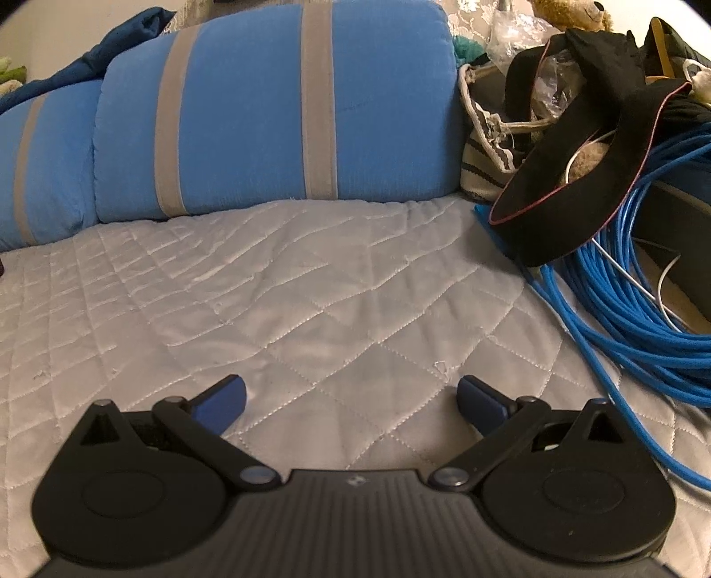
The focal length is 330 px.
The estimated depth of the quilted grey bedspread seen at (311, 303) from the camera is 213 mm.
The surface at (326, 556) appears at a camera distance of 37 mm.
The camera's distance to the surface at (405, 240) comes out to 298 mm.
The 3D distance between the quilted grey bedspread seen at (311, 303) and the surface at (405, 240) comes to 126 mm.
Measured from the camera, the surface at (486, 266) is 255 mm away.
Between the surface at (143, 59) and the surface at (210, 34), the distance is 119 mm.
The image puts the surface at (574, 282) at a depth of 225 mm.
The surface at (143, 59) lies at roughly 321 mm from the camera.
